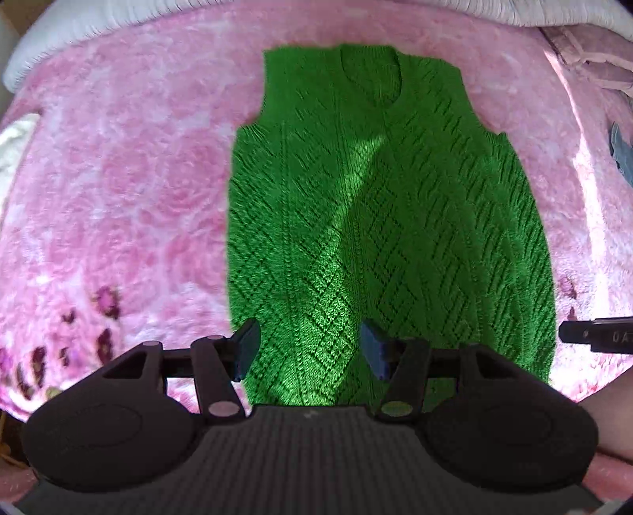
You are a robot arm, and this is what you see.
- How far does the pink floral blanket at column 130, row 190 lie from the point of view of this shot (centimetres)?
- About 33.6 centimeters from the camera.
- What is the depth value of the point at column 254, row 203 (centimetres)?
- The depth is 31.6 centimeters.
- Estimate depth: the point at column 448, row 209. Answer in centimetres.
- Its depth is about 31.5 centimeters.
- Estimate the camera's range to the point at column 80, row 394. Answer in centimetres.
- It's 5.2 centimeters away.
- Distance from the pink floral blanket at column 130, row 190 to the point at column 80, row 394 (centimetres)?
- Roughly 35.8 centimeters.
- dist the point at column 73, row 125 to the point at column 448, row 209 (centimetres)?
- Roughly 62.8 centimeters in a straight line.
- Is the point at column 73, row 125 nearer to the point the photo was taken from than the point at column 121, row 284?
- No
- Please tell me the depth of the point at column 388, row 153 as seen from the camera. Answer in centimetres.
- The camera is 33.6 centimeters from the point at column 388, row 153.
